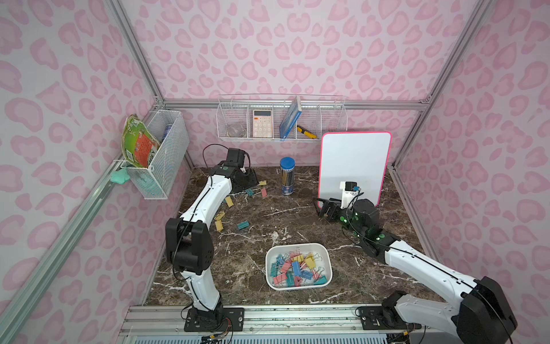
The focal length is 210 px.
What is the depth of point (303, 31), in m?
0.785
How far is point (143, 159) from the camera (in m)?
0.774
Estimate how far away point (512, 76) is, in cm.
64.8
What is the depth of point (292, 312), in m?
0.772
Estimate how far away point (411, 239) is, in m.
0.939
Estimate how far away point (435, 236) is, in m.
0.975
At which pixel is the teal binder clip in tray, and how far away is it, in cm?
(274, 271), 83.2 cm
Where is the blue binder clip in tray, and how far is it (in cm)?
(297, 272), 80.1 cm
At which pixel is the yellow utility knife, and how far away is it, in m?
(309, 134), 0.989 m
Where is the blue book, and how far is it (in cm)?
(294, 113), 87.8 cm
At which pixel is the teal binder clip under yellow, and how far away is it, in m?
(244, 225), 0.973 m
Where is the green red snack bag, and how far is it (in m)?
(138, 141), 0.738 m
